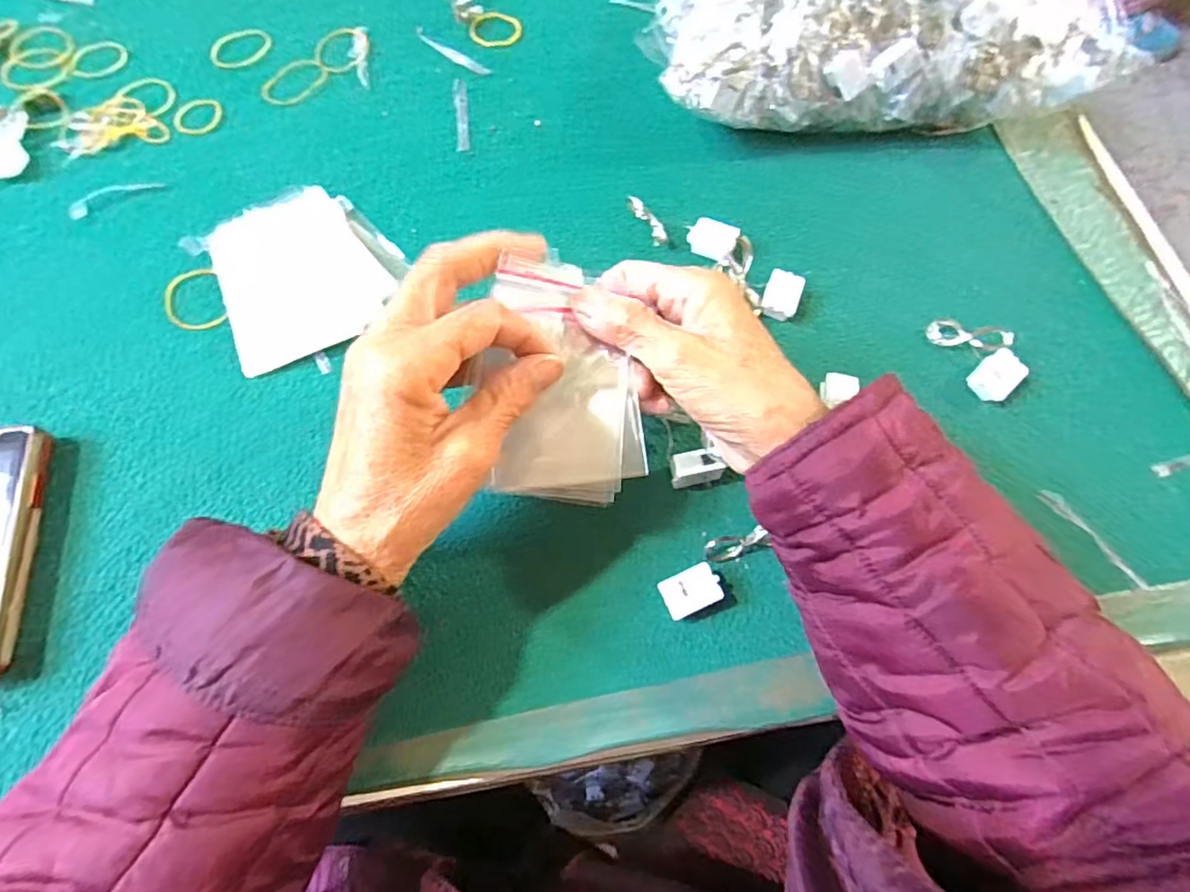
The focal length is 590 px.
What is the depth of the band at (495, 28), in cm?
45.4
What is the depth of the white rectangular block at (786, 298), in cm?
36.0
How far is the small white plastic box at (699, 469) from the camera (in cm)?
31.6
